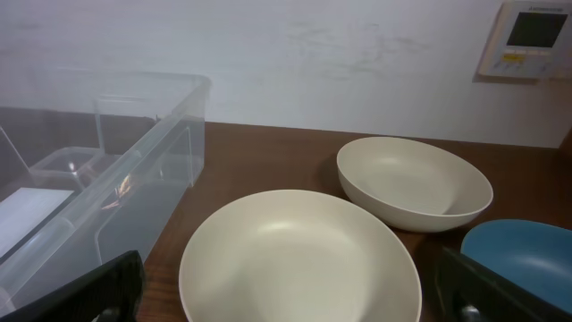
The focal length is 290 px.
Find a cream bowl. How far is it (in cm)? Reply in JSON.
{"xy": [299, 263], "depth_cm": 30.5}
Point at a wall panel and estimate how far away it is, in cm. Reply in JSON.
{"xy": [534, 36], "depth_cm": 48.5}
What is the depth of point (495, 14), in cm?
48.8
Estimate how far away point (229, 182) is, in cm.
43.7
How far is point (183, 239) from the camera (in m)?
0.33
